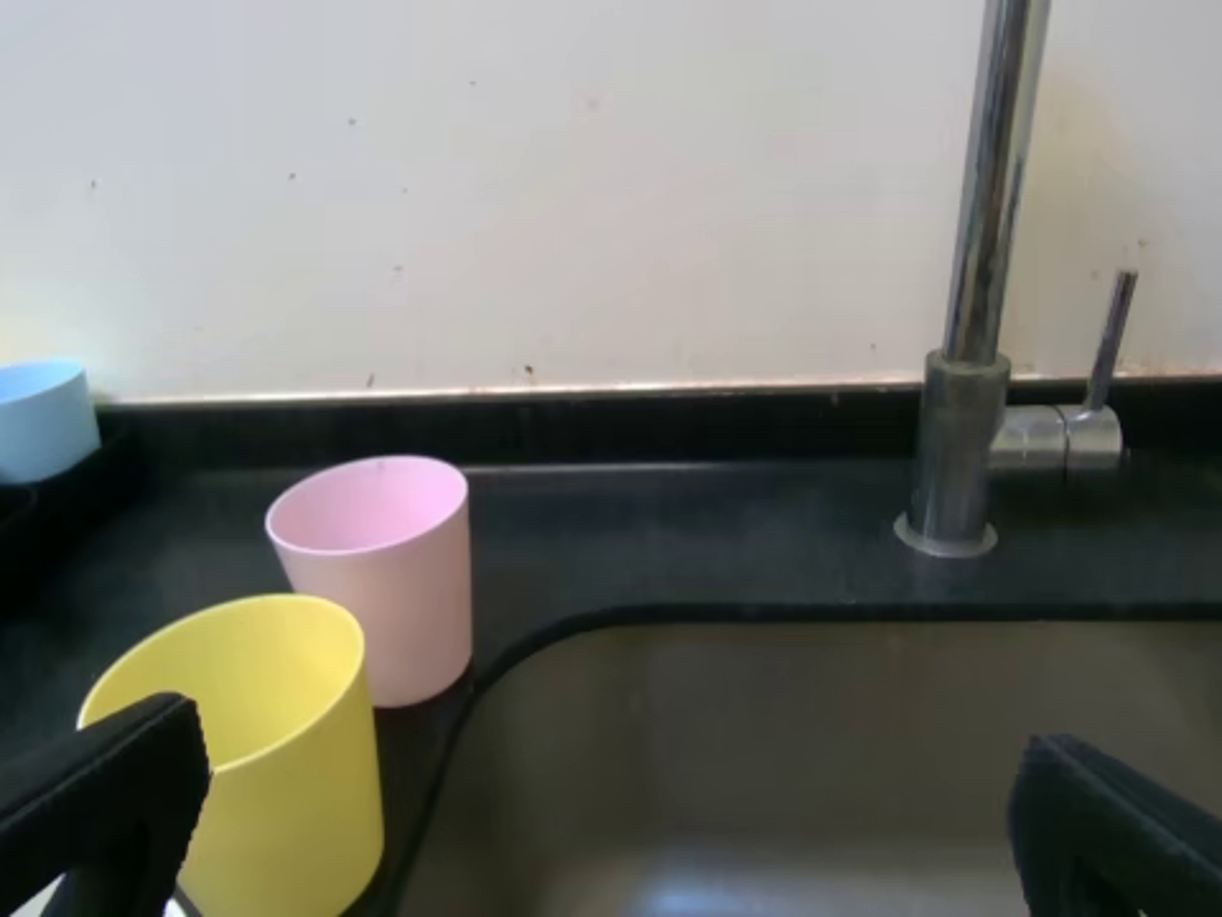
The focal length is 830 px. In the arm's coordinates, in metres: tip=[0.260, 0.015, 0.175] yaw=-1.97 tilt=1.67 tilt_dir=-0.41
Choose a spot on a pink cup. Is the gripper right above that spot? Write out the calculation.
Pink cup: pixel (370, 520)
Going straight down, the gripper lands: below the image
Gap right in the image: about -0.128 m
Gap up in the image: about 0.218 m
Image right, in the arm's axes = (cos(yaw), sin(yaw)) = (cos(-1.97), sin(-1.97)) = (-0.389, -0.921)
Image up, in the arm's axes = (-sin(yaw), cos(yaw)) = (0.921, -0.389)
Move = gap right * image right + gap up * image up = -0.128 * (-0.389, -0.921) + 0.218 * (0.921, -0.389) = (0.251, 0.033) m
Target = tip + move = (0.260, 0.015) + (0.251, 0.033) = (0.511, 0.048) m
Distance to move = sqrt(0.251^2 + 0.033^2) = 0.253 m
Lined up (within 0.02 m)? 0.253 >= 0.02, so no
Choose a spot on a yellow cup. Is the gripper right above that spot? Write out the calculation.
Yellow cup: pixel (258, 658)
Going straight down, the gripper lands: below the image
Gap right in the image: about -0.130 m
Gap up in the image: about 0.121 m
Image right, in the arm's axes = (cos(yaw), sin(yaw)) = (cos(-1.97), sin(-1.97)) = (-0.389, -0.921)
Image up, in the arm's axes = (-sin(yaw), cos(yaw)) = (0.921, -0.389)
Move = gap right * image right + gap up * image up = -0.130 * (-0.389, -0.921) + 0.121 * (0.921, -0.389) = (0.162, 0.073) m
Target = tip + move = (0.260, 0.015) + (0.162, 0.073) = (0.422, 0.088) m
Distance to move = sqrt(0.162^2 + 0.073^2) = 0.178 m
Lined up (within 0.02 m)? 0.178 >= 0.02, so no
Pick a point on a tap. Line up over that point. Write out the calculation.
Tap: pixel (981, 436)
Going straight down, the gripper lands: below the image
Gap right in the image: about 0.138 m
Gap up in the image: about 0.272 m
Image right, in the arm's axes = (cos(yaw), sin(yaw)) = (cos(-1.97), sin(-1.97)) = (-0.389, -0.921)
Image up, in the arm's axes = (-sin(yaw), cos(yaw)) = (0.921, -0.389)
Move = gap right * image right + gap up * image up = 0.138 * (-0.389, -0.921) + 0.272 * (0.921, -0.389) = (0.197, -0.233) m
Target = tip + move = (0.260, 0.015) + (0.197, -0.233) = (0.457, -0.218) m
Distance to move = sqrt(0.197^2 + (-0.233)^2) = 0.305 m
Lined up already (within 0.02 m)? 0.305 >= 0.02, so no
